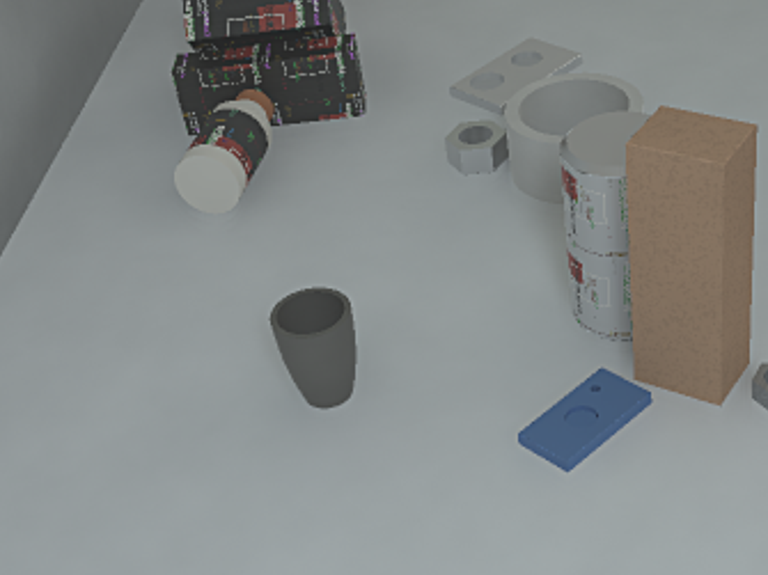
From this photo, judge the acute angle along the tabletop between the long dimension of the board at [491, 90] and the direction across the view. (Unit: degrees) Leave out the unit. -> 44
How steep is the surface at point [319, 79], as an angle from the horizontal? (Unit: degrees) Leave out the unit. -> 90
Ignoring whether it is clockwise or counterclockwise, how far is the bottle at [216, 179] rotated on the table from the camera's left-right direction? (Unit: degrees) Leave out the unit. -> 76
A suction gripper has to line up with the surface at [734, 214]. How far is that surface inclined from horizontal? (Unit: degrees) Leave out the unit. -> 90
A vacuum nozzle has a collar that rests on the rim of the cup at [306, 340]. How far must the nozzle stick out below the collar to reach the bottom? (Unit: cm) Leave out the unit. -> 5.6
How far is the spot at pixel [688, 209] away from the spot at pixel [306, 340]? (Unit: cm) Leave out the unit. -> 22.0
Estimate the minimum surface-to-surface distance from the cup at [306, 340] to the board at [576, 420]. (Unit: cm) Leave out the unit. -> 10.6
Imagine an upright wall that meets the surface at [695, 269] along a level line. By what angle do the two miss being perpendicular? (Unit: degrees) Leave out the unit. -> 90
